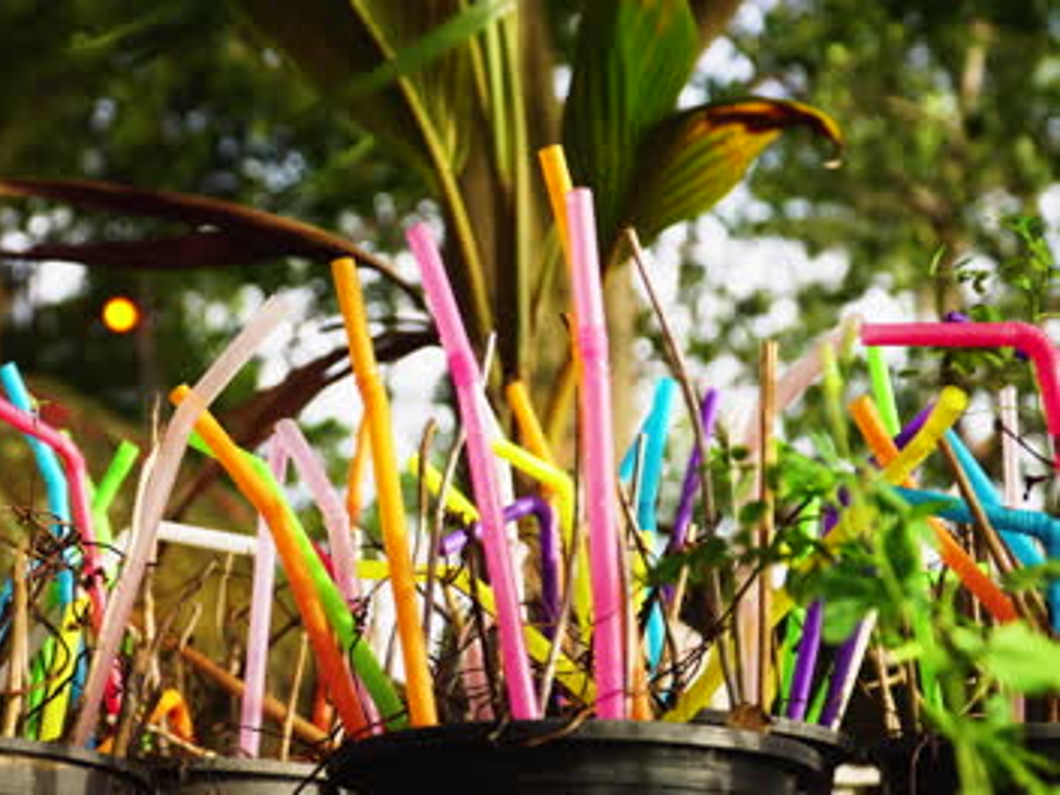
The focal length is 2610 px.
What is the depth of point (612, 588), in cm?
84.4
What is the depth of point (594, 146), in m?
1.18
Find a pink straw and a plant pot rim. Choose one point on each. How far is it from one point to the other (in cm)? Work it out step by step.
Pink straw: pixel (597, 459), depth ≈ 84.8 cm
Plant pot rim: pixel (582, 733), depth ≈ 80.3 cm
Offset in the image plane ≈ 8.4 cm
Depth offset = 84.8 − 80.3 = 4.5 cm
Total distance = √(offset in the image plane² + depth offset²) = √(8.4² + 4.5²) = 9.5 cm
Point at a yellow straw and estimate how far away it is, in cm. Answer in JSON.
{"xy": [386, 492], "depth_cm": 87.7}
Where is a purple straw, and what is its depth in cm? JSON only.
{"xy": [691, 483], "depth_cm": 92.9}
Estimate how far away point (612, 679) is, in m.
0.84
